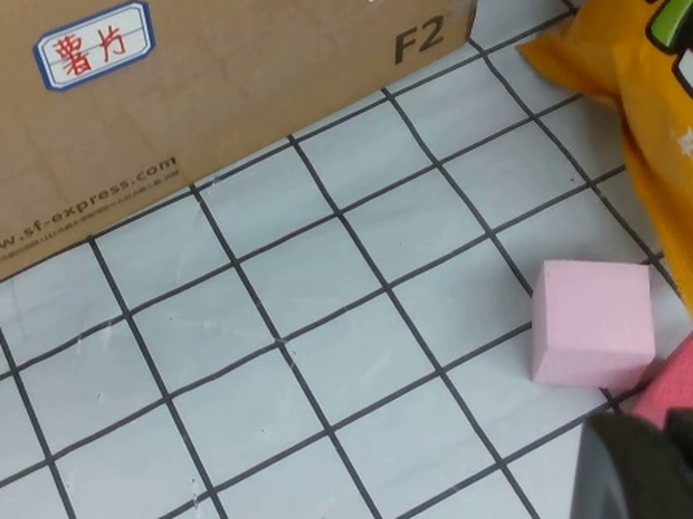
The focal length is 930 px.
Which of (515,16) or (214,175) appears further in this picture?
(515,16)

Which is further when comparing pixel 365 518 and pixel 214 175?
pixel 214 175

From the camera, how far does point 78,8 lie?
280 mm

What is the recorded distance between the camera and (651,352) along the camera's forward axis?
337mm

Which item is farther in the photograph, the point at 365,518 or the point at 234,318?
the point at 234,318

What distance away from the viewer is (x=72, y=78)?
303 millimetres

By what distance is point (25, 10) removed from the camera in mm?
269

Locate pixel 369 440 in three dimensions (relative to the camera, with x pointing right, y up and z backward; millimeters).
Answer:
(9, -68, -356)

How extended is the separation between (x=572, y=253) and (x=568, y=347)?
2.63 inches

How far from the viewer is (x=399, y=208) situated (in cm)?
40.3

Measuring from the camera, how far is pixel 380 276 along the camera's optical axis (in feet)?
1.27

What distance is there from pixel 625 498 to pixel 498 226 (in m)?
0.31

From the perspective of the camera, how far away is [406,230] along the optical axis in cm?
39.8

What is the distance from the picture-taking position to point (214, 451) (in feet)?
1.16

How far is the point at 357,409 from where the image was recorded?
361 mm

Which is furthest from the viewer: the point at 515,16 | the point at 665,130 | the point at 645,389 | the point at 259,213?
the point at 515,16

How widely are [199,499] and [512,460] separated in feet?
0.38

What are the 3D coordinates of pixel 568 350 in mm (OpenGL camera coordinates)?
(78, -32, -338)

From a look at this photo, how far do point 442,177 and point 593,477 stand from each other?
0.31 metres

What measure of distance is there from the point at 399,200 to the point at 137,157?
0.11 meters

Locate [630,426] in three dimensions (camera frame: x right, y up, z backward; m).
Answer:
(0.031, -0.019, -0.107)

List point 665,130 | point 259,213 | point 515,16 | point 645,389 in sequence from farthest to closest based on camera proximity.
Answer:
point 515,16
point 259,213
point 665,130
point 645,389

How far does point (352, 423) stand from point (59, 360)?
0.12m
